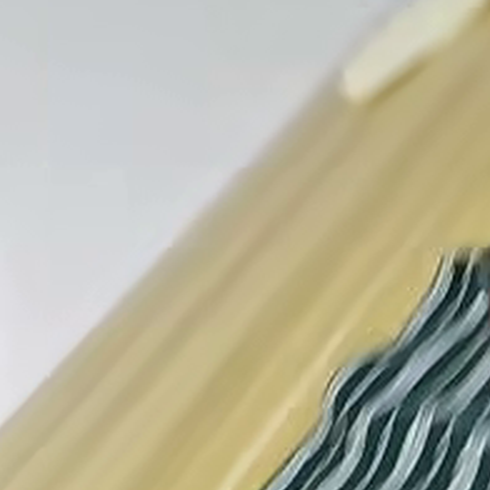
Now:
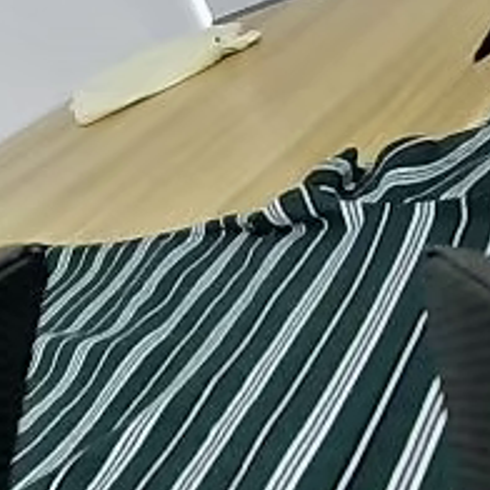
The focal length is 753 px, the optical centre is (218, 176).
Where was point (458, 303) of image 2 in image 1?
on the gripper
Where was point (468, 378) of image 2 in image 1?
on the gripper
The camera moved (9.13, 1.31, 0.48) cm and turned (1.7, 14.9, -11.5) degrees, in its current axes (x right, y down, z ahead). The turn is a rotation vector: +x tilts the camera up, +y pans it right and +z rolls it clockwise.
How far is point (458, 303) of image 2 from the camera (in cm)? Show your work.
Same point in image 1: it moves with the camera, so can't triangulate
Depth: about 8.8 cm
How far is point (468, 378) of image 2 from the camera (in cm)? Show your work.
Same point in image 1: it moves with the camera, so can't triangulate
Depth: about 8.6 cm
